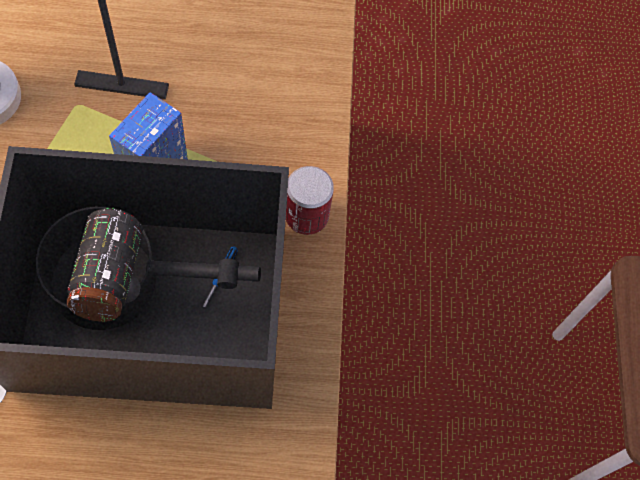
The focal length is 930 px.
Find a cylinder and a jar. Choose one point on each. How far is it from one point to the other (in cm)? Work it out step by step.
Cylinder: pixel (228, 273), depth ≈ 135.1 cm
Jar: pixel (104, 265), depth ≈ 125.6 cm
Gap across the image ≈ 16.0 cm
Depth gap = 135.1 − 125.6 = 9.5 cm
Distance = √(gap across the image² + depth gap²) = √(16.0² + 9.5²) = 18.6 cm
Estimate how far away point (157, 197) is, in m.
1.42
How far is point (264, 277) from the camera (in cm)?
149.2
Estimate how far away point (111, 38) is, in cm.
148.7
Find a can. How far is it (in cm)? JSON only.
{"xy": [309, 200], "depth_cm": 143.4}
